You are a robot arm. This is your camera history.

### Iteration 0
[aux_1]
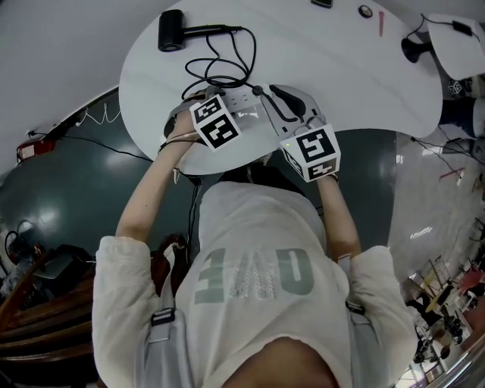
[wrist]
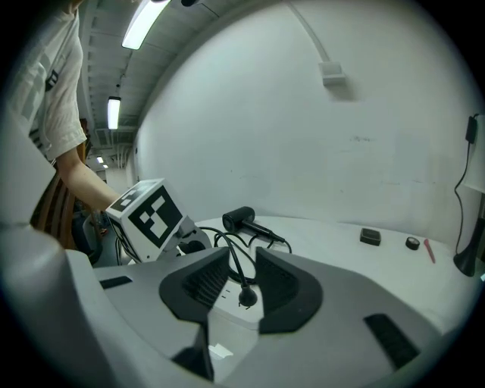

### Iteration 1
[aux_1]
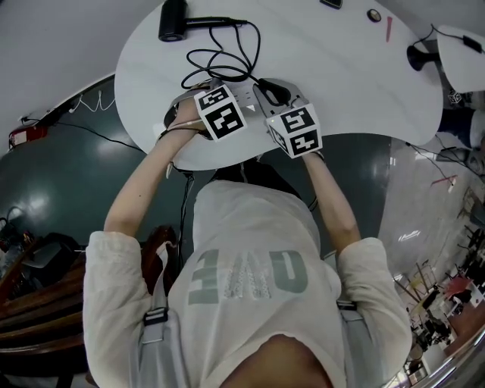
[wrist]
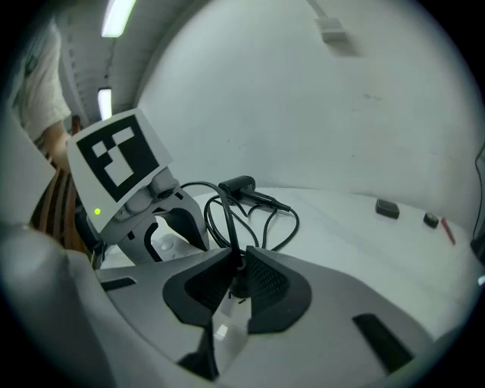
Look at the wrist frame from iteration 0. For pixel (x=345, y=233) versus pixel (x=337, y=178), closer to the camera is pixel (x=345, y=233).
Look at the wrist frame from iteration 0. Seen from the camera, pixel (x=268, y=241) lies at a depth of 0.320 m.
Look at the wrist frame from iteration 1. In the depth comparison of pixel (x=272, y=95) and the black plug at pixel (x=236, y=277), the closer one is the black plug at pixel (x=236, y=277).
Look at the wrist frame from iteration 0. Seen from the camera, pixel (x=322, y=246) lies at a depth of 0.259 m.
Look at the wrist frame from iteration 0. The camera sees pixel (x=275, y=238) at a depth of 0.304 m.
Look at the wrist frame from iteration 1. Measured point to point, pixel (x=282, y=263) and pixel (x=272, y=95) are 0.501 m apart.
